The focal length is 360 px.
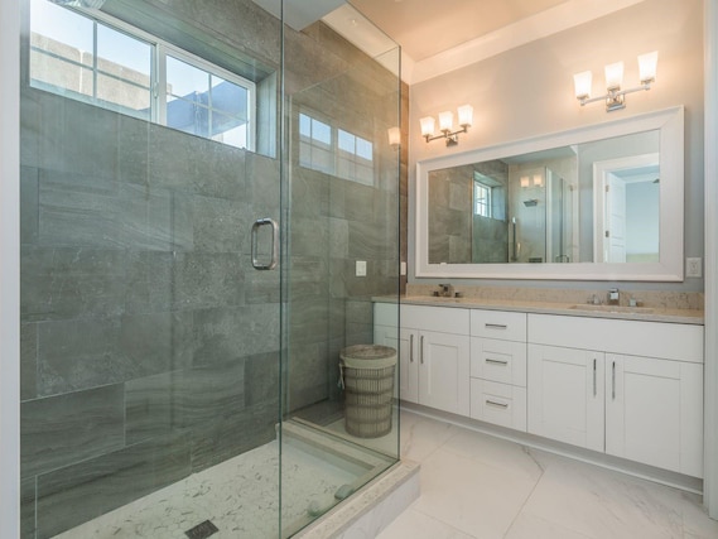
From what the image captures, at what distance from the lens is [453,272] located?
292 cm

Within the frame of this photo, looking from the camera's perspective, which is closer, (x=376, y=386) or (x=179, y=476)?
(x=179, y=476)

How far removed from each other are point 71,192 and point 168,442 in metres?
1.16

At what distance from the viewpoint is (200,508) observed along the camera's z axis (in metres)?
1.59

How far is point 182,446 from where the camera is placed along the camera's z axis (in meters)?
1.77

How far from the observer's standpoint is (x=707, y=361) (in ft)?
5.02

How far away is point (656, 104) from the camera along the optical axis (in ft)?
6.80

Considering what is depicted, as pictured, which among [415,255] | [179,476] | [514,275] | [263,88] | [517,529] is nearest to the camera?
[517,529]

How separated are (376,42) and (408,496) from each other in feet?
8.50

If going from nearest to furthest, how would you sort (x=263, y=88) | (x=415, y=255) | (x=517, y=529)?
(x=517, y=529) → (x=263, y=88) → (x=415, y=255)

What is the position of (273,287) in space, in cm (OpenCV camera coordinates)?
(-49, 10, 213)

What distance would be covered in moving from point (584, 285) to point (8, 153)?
269cm

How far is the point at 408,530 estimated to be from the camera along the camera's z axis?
149 centimetres

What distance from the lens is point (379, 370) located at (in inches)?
85.4

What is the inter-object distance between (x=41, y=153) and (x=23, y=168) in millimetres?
81

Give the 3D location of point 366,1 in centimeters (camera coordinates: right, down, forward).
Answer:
(6, -179, 242)

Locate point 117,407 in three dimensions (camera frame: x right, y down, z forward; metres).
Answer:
(-1.00, 0.58, 1.56)

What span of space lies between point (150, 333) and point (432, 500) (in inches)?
59.2

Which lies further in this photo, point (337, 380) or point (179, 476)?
point (337, 380)

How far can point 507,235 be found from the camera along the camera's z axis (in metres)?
2.65

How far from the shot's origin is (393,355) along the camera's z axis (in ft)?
7.40

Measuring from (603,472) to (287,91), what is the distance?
270cm

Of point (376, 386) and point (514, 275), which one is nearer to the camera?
point (376, 386)
